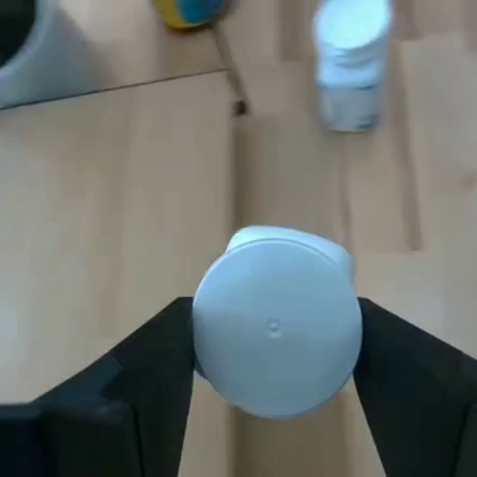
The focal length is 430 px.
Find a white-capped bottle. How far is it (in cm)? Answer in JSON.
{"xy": [351, 74], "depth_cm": 24.5}
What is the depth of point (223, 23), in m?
0.353
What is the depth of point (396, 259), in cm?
27.6
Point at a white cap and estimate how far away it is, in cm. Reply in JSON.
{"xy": [277, 316], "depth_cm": 9.5}
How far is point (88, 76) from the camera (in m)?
0.357
